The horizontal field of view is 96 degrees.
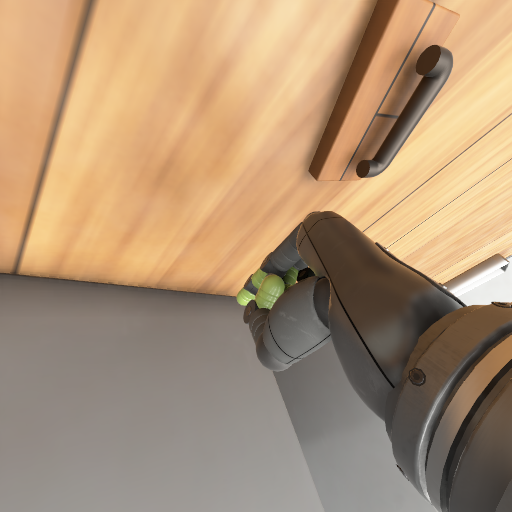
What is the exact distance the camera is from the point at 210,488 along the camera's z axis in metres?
0.20

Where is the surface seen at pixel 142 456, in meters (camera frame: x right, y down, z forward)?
(-0.093, 0.164, 0.188)

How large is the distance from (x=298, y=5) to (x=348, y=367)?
0.20 m

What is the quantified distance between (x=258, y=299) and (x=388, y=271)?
8.8 cm

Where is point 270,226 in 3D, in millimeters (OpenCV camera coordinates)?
(18, -37, 292)

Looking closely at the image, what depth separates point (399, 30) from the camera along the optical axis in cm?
15.2

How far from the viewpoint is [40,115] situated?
13.8 centimetres

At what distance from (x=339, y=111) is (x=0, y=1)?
0.675ft

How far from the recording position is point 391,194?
333mm

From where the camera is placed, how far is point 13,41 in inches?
4.47

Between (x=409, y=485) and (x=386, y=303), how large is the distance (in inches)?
23.39

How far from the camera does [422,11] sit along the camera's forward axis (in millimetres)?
149

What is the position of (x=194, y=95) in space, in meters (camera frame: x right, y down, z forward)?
(-0.042, -0.109, 0.157)

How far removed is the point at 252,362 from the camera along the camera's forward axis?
0.33 meters

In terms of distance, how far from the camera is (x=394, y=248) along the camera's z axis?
494mm

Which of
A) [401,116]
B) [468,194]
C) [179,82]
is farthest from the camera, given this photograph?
[468,194]

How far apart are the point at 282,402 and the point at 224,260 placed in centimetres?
21.2

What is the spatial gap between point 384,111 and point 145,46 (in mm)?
185

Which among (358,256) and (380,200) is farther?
(380,200)

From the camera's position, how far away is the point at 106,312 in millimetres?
242

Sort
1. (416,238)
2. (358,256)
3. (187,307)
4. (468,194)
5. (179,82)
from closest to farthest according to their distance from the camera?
1. (358,256)
2. (179,82)
3. (187,307)
4. (468,194)
5. (416,238)

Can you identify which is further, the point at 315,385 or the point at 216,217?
the point at 315,385

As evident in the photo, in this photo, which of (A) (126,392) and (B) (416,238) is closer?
(A) (126,392)
